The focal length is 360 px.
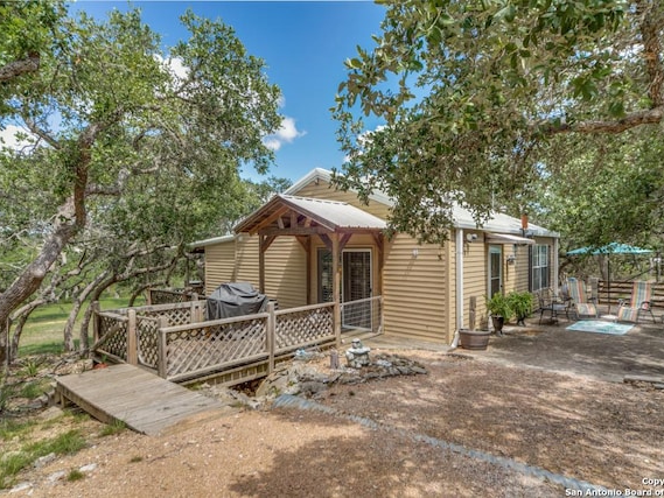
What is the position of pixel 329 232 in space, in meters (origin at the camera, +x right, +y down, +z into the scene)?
(-0.04, -0.35, 7.79)

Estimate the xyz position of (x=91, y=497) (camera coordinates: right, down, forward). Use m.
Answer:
(-1.86, 1.93, 2.85)

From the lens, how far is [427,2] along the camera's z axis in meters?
2.37

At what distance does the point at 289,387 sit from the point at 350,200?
5.97 metres

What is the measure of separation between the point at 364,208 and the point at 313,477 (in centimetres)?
765

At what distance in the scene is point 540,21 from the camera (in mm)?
2135

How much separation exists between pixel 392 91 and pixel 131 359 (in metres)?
6.04

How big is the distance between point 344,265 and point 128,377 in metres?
5.85

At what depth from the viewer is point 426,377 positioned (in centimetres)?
613

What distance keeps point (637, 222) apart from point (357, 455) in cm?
1016

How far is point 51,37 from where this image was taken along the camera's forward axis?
491 centimetres

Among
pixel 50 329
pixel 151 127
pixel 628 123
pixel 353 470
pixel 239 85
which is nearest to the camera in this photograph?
pixel 353 470

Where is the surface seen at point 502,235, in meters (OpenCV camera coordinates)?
(4.87, -0.40, 10.15)

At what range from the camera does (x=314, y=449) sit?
3.60 meters

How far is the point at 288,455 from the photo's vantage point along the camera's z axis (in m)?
3.48

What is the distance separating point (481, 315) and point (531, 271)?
4.26 meters

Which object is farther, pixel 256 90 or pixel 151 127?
pixel 256 90

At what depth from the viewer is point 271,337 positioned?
282 inches

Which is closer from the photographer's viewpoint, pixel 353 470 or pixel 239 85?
pixel 353 470

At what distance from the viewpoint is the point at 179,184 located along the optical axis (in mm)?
10901

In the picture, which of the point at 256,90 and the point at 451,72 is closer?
the point at 451,72

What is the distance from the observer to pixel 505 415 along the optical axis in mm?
4512

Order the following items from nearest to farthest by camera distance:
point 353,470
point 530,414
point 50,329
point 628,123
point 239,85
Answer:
1. point 353,470
2. point 628,123
3. point 530,414
4. point 239,85
5. point 50,329
